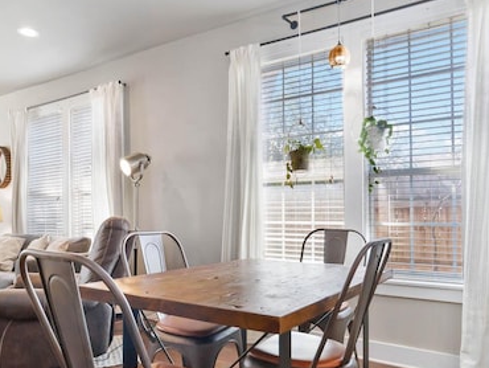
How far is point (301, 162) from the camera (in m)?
2.930
